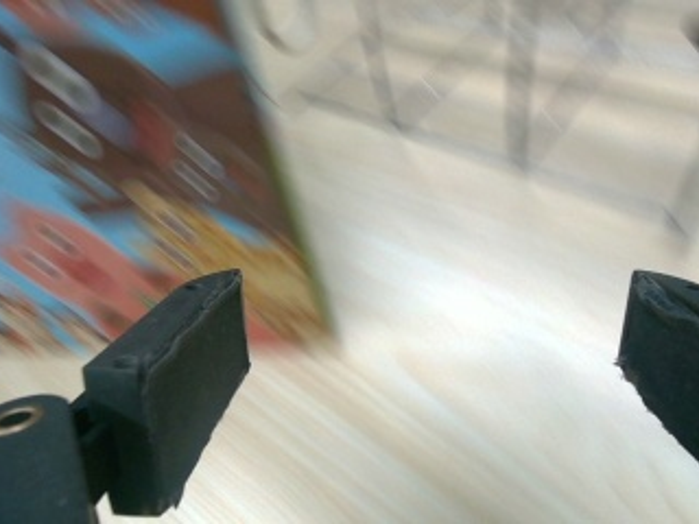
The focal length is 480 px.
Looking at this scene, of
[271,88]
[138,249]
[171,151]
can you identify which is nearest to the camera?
[171,151]

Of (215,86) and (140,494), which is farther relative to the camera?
(215,86)

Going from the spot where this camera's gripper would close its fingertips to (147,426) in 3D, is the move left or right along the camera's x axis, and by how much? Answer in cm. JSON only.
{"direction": "left", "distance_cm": 4.3}

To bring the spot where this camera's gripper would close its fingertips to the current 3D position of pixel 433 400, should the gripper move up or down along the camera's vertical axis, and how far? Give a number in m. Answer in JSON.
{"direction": "down", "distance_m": 0.046}

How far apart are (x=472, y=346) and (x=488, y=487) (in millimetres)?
53

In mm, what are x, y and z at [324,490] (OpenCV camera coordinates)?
(-9, 81, 169)

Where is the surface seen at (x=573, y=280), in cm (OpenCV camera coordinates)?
(9.5, 0.8, 19.3)

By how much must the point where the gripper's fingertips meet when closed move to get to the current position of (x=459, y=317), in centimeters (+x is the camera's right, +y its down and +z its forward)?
(2.7, 1.7, 8.5)

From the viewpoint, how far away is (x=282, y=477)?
17.5 centimetres

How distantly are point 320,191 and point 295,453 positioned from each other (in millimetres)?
138

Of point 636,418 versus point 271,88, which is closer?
point 636,418

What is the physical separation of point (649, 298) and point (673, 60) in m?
0.265

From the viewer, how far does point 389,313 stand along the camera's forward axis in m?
0.205

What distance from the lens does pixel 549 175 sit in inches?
9.07

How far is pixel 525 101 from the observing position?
10.57 inches

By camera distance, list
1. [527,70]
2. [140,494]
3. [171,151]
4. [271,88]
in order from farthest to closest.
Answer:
[271,88], [527,70], [171,151], [140,494]

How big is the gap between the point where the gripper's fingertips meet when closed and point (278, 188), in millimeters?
71

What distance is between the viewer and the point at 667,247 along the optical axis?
0.627ft

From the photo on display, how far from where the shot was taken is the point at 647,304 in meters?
0.074

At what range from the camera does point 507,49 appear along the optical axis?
0.998 feet

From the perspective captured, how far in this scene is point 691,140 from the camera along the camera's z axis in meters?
0.222

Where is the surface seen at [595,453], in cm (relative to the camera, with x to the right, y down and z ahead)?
(8.3, 6.5, 15.3)

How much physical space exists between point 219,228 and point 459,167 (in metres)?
0.135

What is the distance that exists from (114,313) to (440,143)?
0.182 m

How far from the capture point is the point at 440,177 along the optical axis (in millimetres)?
247

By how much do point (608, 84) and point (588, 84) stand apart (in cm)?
1.1

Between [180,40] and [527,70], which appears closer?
[180,40]
